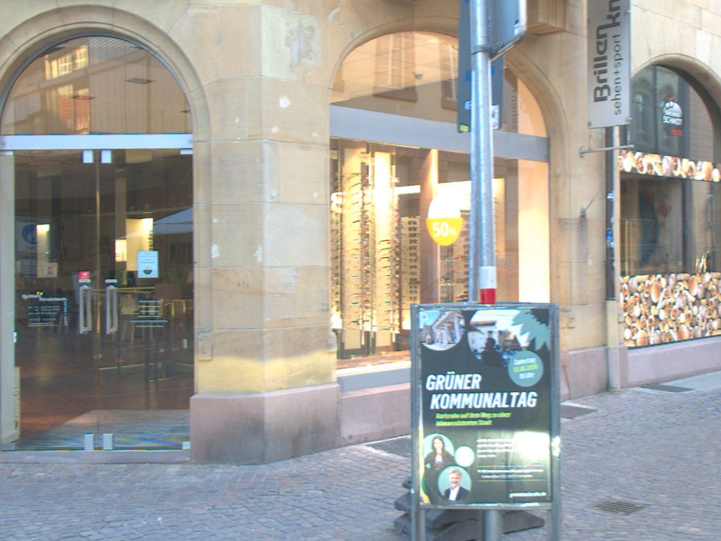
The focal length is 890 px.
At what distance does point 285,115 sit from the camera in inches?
260

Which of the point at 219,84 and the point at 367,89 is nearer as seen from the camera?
the point at 219,84

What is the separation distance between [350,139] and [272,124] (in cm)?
100

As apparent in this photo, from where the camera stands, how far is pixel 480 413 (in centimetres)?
403

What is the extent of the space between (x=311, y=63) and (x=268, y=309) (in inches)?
70.8

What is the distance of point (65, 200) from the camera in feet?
78.3

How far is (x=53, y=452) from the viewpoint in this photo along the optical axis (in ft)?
22.1

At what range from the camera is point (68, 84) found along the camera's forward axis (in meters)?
8.94

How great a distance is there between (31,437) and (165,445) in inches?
47.7

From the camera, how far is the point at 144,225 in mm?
20017

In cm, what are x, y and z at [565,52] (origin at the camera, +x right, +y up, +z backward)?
(209, 212, -896)

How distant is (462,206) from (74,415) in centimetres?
418

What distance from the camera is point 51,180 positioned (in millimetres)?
23295

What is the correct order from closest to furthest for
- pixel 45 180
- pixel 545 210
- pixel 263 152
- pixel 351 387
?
1. pixel 263 152
2. pixel 351 387
3. pixel 545 210
4. pixel 45 180

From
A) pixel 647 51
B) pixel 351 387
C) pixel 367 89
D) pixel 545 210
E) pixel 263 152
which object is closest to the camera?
pixel 263 152

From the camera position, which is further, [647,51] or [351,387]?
[647,51]

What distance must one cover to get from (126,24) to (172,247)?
1538 cm

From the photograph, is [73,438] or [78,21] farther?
[73,438]

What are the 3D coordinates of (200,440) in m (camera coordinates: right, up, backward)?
(-1.14, -1.16, -6.52)

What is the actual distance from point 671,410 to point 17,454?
18.8ft

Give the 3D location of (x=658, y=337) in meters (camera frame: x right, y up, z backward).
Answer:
(3.60, -0.77, -10.61)

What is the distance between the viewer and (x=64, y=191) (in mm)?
23835

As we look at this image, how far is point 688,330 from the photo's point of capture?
11142mm
